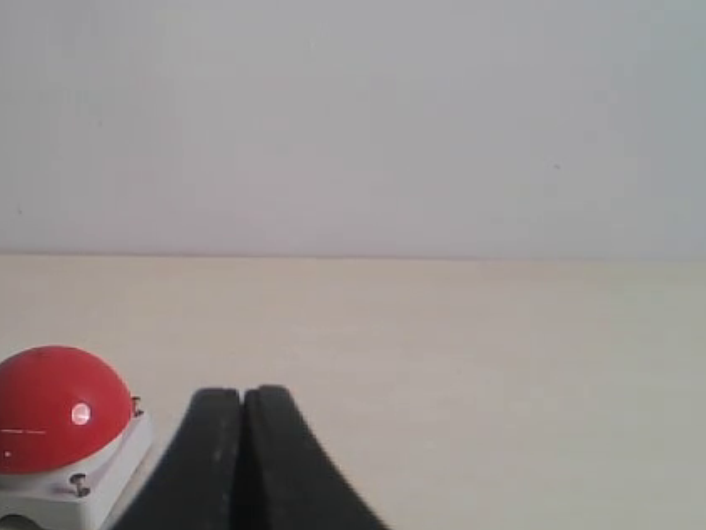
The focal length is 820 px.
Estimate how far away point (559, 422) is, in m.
0.481
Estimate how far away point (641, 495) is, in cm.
42.1
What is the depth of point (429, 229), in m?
0.694
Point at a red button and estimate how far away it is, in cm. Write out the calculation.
Location: (46, 415)
Edge pixels: (42, 529), (66, 347)
Span in pixels = √((66 − 42)² + (529 − 347)²) = 184 px
Actual span ≈ 9.3 cm
Distance from the camera = focal length × actual span ÷ span in pixels = 820 × 9.3 ÷ 184 = 41.4 cm
